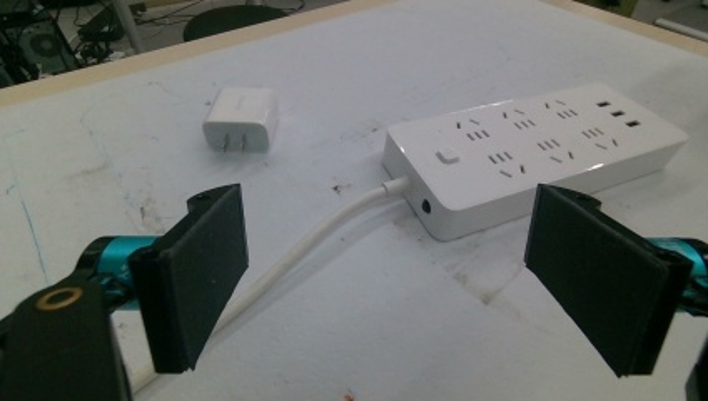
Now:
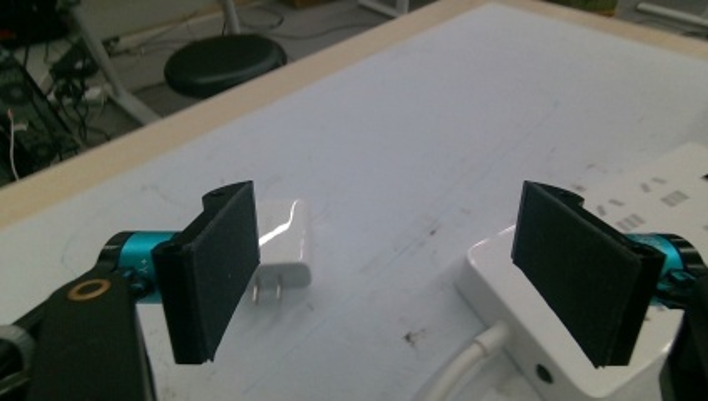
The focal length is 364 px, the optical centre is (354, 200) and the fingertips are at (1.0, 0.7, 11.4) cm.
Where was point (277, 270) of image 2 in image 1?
[242, 130]
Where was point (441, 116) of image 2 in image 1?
[406, 58]
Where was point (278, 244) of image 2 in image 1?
[246, 112]
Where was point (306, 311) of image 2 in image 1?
[262, 166]
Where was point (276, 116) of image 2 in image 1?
[267, 46]
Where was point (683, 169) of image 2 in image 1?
[584, 97]
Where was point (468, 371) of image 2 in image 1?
[372, 205]
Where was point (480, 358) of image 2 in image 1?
[382, 196]
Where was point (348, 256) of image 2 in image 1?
[303, 138]
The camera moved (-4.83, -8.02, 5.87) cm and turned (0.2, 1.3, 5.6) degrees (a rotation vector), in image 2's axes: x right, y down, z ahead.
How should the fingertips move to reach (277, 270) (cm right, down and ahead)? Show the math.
Same point in image 1: (242, 130)
Lens distortion: small
Corrected for the turn = (242, 130) rotated by (-0.2, -1.3, -5.6) degrees = (227, 143)
Disparity in y = 143 - 270 = -127 px
Pixels from centre = 143 - 200 = -57 px
Depth = (focal length * move down - pixels from centre * move ahead) / disparity = (364 * (-8.02) - (-57) * 5.87) / (-127) = (-2919.28 - (-334.59)) / (-127) = -2584.69 / (-127) = 20.4 cm
Right of the camera = (x - centre x) * depth / focal length = (277 - 354) * 20.4 / 364 = -4.3 cm
Down from the camera = (y - centre y) * depth / focal length = (270 - 200) * 20.4 / 364 = 3.9 cm
From the fingertips = (right, down, depth) - fingertips = (-4.3, 3.9, 20.4) - (1.0, 0.7, 11.4) = (-5.3, 3.2, 9.0) cm
Between the fingers? no
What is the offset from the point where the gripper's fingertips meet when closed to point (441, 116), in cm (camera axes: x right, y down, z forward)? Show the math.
Same point in image 1: (406, 58)
Lens distortion: small
Corrected for the turn = (406, 58) rotated by (-0.2, -1.3, -5.6) degrees = (384, 56)
Disparity in y = 56 - 116 = -60 px
Pixels from centre = 56 - 200 = -144 px
Depth = (focal length * move down - pixels from centre * move ahead) / disparity = (364 * (-8.02) - (-144) * 5.87) / (-60) = (-2919.28 - (-845.28)) / (-60) = -2074 / (-60) = 34.6 cm
Right of the camera = (x - centre x) * depth / focal length = (441 - 354) * 34.6 / 364 = 8.3 cm
Down from the camera = (y - centre y) * depth / focal length = (116 - 200) * 34.6 / 364 = -8.0 cm
From the fingertips = (right, down, depth) - fingertips = (8.3, -8.0, 34.6) - (1.0, 0.7, 11.4) = (7.3, -8.7, 23.2) cm
Between the fingers? no
